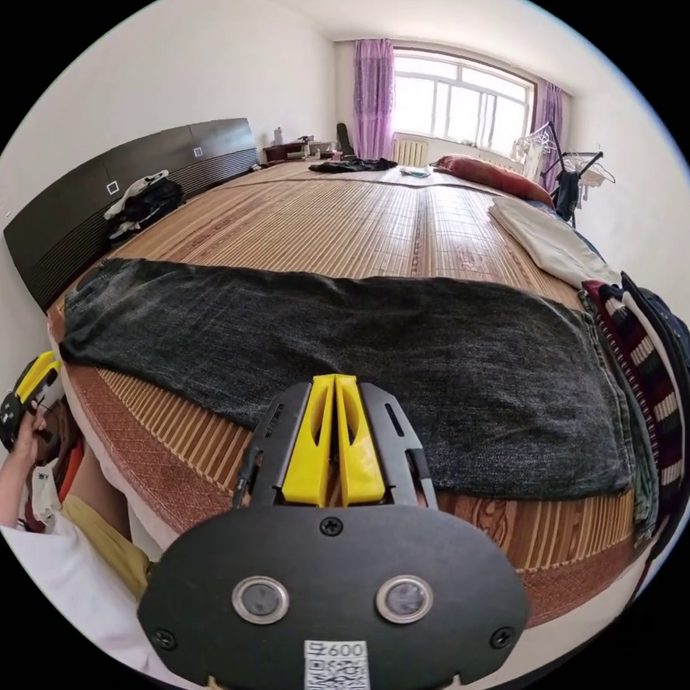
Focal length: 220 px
The range offset of pixel (x=414, y=250) beyond pixel (x=467, y=464) is 250 mm.
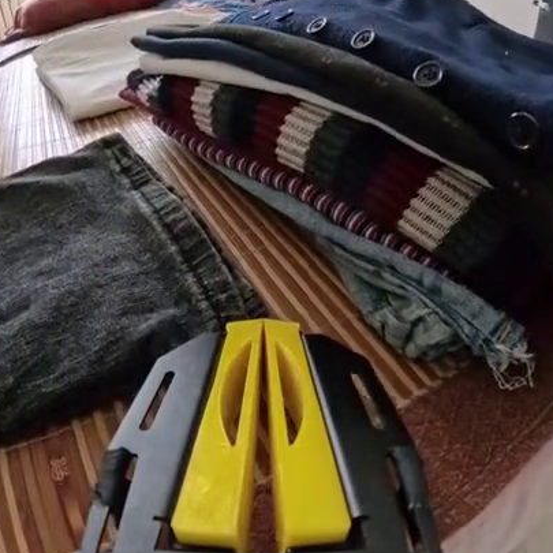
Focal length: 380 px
The range offset of pixel (x=507, y=436) beyond pixel (x=34, y=414) is 26 mm.
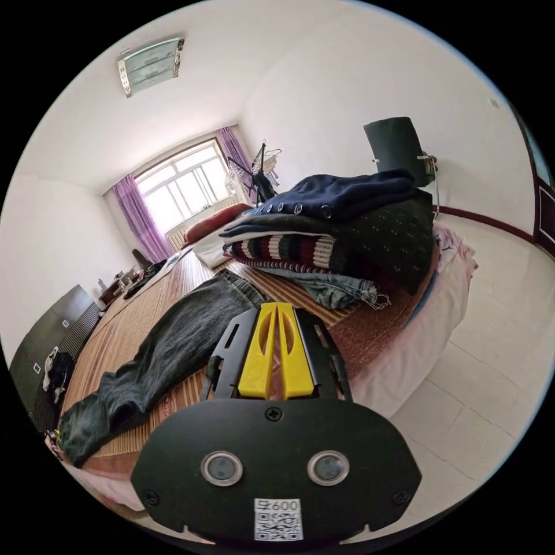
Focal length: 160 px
The range offset of pixel (x=309, y=152) beyond pixel (x=369, y=315) is 1965 mm.
